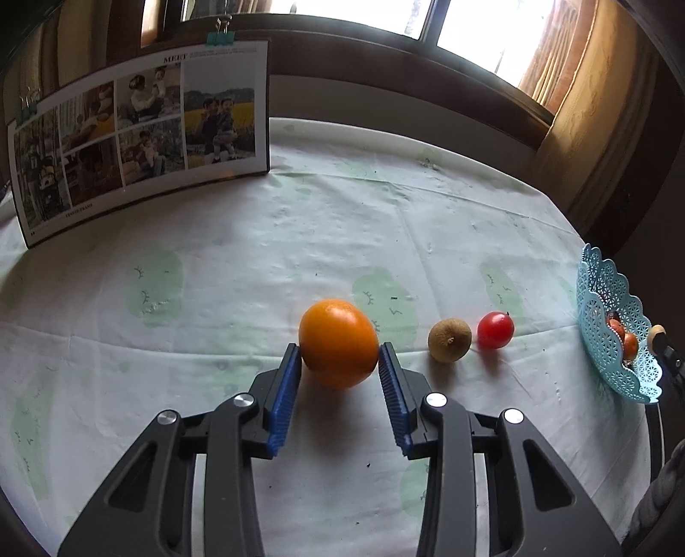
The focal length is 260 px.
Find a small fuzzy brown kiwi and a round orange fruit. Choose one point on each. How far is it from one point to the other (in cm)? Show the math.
Small fuzzy brown kiwi: at (450, 335), depth: about 13.8 cm
Round orange fruit: at (338, 341), depth: about 10.5 cm
Gap in the image plane: about 6.3 cm
Depth gap = 13.8 - 10.5 = 3.3 cm
Total distance = sqrt(gap in the image plane^2 + depth gap^2) = sqrt(6.3^2 + 3.3^2) = 7.1 cm
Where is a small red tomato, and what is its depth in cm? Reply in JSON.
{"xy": [495, 327], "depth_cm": 15.1}
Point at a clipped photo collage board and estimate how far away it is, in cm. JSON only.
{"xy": [153, 124], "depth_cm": 15.4}
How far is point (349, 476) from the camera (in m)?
0.100
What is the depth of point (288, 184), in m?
0.231
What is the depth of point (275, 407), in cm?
7.4
